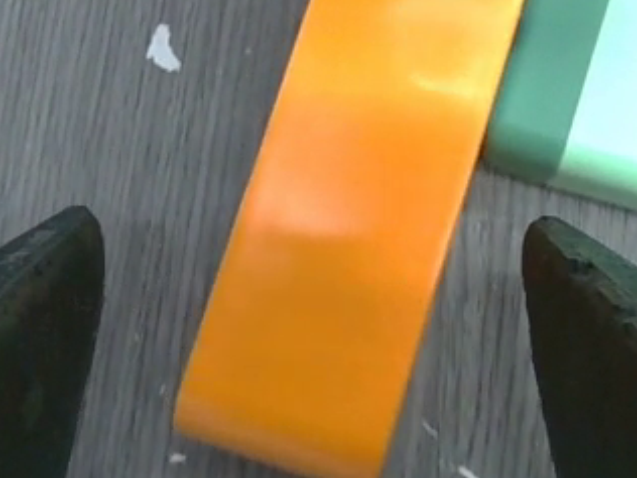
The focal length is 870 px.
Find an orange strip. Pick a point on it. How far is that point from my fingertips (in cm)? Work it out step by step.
Where the fingertips would meet: at (311, 233), depth ≈ 14.9 cm
Orange strip: at (365, 162), depth ≈ 12.5 cm
Ahead = object depth - fingertip depth = 12.5 - 14.9 = -2.4 cm
Right of the fingertips ≈ 0.8 cm
Down from the fingertips ≈ -1.3 cm
Distance = √(ahead² + right² + down²) = √((-2.4)² + 0.8² + (-1.3)²) = 2.8 cm
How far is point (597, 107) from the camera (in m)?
0.143
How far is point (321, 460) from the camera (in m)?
0.121
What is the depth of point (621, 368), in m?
0.100
